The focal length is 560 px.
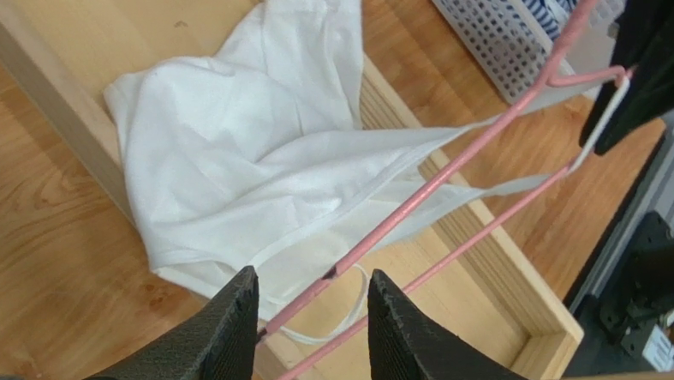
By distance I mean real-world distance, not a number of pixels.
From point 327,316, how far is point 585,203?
1.229 ft

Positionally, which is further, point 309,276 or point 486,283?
point 486,283

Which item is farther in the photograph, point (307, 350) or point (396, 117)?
point (396, 117)

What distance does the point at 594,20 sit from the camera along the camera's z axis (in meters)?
0.728

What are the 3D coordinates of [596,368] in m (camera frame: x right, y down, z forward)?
(0.263, 0.181, 0.564)

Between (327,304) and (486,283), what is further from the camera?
(486,283)

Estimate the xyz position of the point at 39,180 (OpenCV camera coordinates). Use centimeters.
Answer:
(-20.5, -0.7, 37.5)

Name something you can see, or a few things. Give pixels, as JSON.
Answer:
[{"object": "hanger", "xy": [470, 153]}]

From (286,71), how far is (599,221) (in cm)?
41.1

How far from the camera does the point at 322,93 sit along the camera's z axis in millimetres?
501

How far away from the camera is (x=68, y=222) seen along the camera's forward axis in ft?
1.229

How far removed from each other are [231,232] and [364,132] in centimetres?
15.3

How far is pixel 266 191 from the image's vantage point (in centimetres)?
38.9

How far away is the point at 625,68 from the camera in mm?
326

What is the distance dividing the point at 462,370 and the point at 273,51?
0.436 metres

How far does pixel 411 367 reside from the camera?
8.5 centimetres

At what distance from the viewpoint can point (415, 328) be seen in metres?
0.105

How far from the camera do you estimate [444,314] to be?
495 mm
